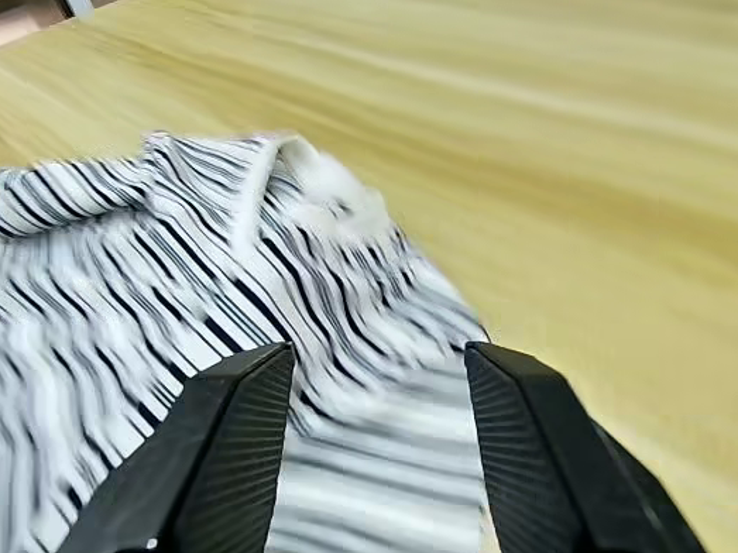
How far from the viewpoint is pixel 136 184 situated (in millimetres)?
283

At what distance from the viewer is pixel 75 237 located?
0.268m

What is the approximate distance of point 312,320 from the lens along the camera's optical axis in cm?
19.1

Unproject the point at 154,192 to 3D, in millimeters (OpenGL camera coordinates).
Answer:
(-130, 50, -273)

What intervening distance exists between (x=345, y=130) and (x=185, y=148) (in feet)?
0.374

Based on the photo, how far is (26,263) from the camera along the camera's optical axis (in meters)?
0.260

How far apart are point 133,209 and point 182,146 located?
0.189 ft

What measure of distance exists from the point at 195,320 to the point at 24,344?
8.9 centimetres

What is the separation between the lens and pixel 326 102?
379 millimetres

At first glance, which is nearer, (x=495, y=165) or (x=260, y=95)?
(x=495, y=165)

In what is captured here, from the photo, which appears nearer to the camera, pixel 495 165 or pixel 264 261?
pixel 264 261

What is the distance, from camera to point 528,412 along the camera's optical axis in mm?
64

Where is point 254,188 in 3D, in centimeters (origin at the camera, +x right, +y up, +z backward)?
(-6.2, 4.8, -24.4)

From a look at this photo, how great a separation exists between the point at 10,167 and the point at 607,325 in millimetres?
442

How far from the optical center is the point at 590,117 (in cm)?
31.0

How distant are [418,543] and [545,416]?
0.095m

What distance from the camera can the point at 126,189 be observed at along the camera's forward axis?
0.920 ft

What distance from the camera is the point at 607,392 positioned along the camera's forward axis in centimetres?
16.2

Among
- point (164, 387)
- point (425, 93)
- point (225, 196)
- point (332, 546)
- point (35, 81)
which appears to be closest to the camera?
point (332, 546)

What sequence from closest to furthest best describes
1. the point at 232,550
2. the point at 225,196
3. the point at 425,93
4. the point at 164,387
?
1. the point at 232,550
2. the point at 164,387
3. the point at 225,196
4. the point at 425,93

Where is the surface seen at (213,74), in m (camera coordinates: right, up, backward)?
(-0.151, 0.196, -0.452)

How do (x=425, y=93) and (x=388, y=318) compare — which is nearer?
(x=388, y=318)

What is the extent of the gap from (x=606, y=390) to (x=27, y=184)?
13.70 inches
